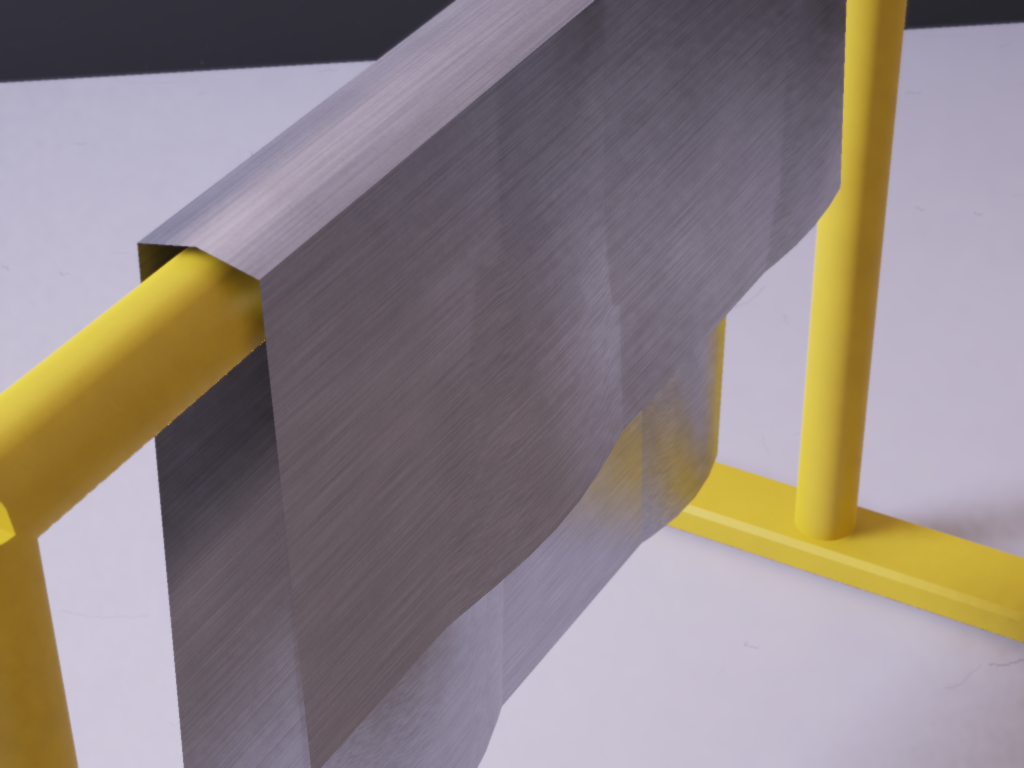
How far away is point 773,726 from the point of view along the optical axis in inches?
26.32

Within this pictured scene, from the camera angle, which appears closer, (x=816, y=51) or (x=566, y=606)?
(x=816, y=51)

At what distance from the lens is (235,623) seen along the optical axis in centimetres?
43.1

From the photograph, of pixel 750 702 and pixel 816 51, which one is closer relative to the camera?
pixel 816 51

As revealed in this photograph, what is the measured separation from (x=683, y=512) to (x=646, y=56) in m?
0.304

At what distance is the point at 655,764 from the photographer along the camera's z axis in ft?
2.152

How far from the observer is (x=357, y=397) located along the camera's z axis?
0.386 metres

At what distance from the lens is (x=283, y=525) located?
1.430ft

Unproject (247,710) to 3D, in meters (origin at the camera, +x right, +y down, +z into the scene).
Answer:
(-0.054, 0.067, 0.448)

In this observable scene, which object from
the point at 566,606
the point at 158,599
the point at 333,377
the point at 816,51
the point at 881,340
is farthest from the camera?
the point at 881,340

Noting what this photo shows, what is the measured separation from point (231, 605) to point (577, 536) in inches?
6.68

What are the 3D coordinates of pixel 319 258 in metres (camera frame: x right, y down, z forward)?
(-0.032, -0.021, 0.362)

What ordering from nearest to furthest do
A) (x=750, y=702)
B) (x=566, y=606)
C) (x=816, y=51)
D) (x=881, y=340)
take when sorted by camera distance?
(x=816, y=51)
(x=566, y=606)
(x=750, y=702)
(x=881, y=340)

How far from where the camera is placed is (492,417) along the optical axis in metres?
0.434

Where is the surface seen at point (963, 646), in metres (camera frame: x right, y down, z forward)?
(0.143, 0.083, 0.697)

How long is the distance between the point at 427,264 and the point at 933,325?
0.485 metres

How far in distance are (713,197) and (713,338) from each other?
11.5cm

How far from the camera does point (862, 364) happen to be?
2.243 feet

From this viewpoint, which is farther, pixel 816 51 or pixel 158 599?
pixel 158 599

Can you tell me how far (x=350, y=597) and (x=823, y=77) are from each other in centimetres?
21.7

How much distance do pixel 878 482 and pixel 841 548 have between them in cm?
5.6

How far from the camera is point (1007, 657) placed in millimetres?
692

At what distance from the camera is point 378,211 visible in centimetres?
37.6
